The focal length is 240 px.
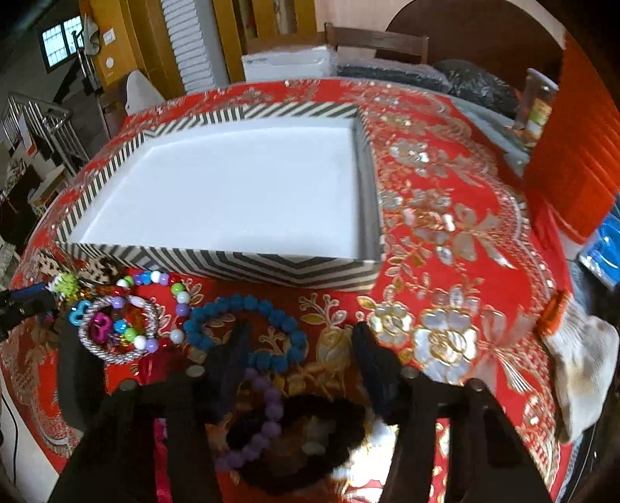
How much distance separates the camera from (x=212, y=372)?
0.245ft

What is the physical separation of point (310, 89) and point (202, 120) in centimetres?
24.6

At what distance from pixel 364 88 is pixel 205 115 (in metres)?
0.331

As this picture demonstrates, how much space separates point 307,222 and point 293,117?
17.2 centimetres

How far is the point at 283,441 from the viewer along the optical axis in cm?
10.0

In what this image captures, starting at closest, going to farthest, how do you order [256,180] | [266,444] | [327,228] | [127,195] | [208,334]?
[266,444] < [208,334] < [327,228] < [256,180] < [127,195]

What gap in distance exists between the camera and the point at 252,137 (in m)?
0.262

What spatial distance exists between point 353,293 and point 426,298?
0.049 m

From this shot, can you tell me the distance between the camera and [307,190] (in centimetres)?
19.6

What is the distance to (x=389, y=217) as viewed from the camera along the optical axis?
0.579ft

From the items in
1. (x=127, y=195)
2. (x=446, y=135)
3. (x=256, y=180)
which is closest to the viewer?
(x=256, y=180)

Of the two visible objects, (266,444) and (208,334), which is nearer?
(266,444)

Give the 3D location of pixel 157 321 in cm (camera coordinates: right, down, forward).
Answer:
(-9.9, 3.9, 14.2)

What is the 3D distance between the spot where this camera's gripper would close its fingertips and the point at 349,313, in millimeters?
31

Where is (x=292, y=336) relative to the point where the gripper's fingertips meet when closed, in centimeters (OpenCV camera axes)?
(-0.5, 0.4, 0.1)

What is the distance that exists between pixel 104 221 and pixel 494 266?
1.318 feet

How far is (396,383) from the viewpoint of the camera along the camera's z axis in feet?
0.235

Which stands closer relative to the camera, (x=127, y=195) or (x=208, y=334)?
(x=208, y=334)

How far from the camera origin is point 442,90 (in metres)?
0.422

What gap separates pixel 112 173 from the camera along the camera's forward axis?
9.39 inches

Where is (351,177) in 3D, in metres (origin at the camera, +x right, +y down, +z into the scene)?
(0.047, -0.081, 0.204)

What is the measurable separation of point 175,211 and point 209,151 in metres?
0.105

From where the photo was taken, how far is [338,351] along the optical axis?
4.96 inches

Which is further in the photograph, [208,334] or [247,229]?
[247,229]

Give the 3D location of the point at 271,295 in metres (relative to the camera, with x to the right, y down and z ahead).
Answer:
(-0.018, 0.019, 0.149)

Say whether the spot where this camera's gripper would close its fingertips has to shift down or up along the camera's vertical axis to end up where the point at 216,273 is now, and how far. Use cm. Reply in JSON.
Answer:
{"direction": "up", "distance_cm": 3.1}

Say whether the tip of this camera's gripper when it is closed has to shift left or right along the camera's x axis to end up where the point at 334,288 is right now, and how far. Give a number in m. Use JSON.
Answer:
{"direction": "right", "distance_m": 0.020}
